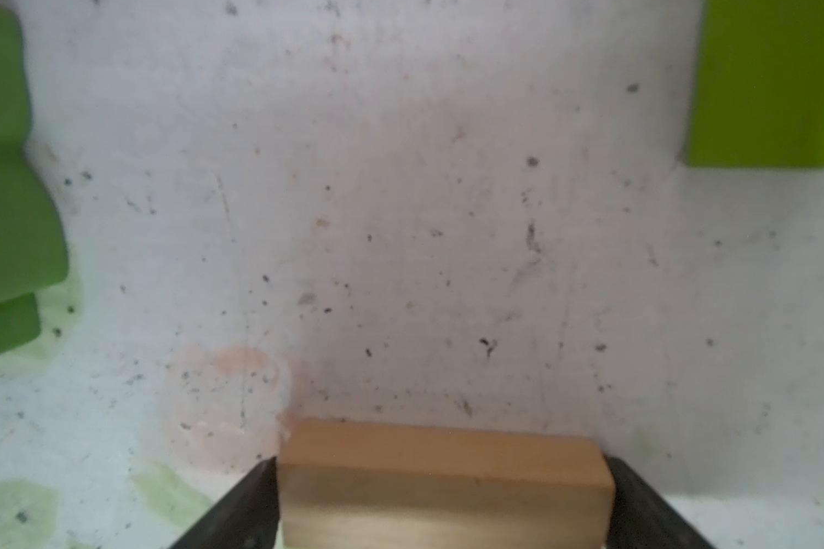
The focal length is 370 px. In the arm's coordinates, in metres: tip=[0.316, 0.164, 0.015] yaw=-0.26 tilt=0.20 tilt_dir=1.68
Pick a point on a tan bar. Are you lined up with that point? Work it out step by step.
Tan bar: pixel (442, 496)
Where the gripper would land: (435, 481)
Gap right in the picture ≈ 0.002 m
Gap up in the picture ≈ 0.007 m, ignoring height (the point only appears below the landing spot because of the viewpoint)
Picture right, in the arm's axes = (cos(yaw), sin(yaw)) = (cos(-0.26), sin(-0.26)) = (0.966, -0.257)
Picture up, in the arm's axes = (-sin(yaw), cos(yaw)) = (0.257, 0.966)
Move = gap right × picture right + gap up × picture up = 0.002 × (0.966, -0.257) + 0.007 × (0.257, 0.966) = (0.004, 0.006) m
Target = tip + move = (0.316, 0.164) + (0.004, 0.006) = (0.320, 0.170) m
Distance to move = √(0.004² + 0.006²) = 0.007 m
Lined up (within 0.02 m)? 0.007 < 0.02, so yes
